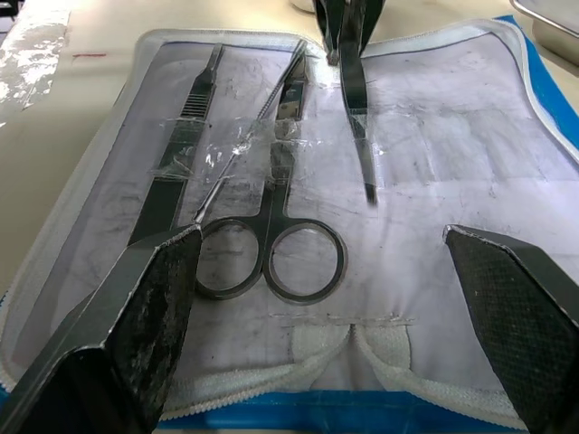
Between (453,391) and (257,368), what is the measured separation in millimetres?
44

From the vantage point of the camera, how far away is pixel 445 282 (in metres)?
0.10

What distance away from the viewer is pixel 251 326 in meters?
0.09

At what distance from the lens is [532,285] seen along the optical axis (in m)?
0.07

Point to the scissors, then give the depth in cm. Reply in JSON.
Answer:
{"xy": [276, 218], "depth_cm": 11.1}

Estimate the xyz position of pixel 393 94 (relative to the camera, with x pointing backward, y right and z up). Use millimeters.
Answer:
(-148, 44, 50)

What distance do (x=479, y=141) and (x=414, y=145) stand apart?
0.078 ft

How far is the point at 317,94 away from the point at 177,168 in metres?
0.07

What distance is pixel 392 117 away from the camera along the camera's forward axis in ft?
0.45

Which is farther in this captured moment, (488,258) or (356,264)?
(356,264)

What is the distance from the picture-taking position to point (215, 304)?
0.10 meters

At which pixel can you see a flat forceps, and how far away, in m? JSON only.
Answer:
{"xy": [175, 172], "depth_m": 0.121}

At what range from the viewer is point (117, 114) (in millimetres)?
140

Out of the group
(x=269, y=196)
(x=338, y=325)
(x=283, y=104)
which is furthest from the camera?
(x=283, y=104)

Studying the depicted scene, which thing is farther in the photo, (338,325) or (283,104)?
(283,104)

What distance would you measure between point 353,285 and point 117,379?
0.06m

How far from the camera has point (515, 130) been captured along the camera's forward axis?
13.1cm

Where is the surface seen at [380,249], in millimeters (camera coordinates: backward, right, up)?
(-104, 27, -10)

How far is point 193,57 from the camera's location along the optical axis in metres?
0.16
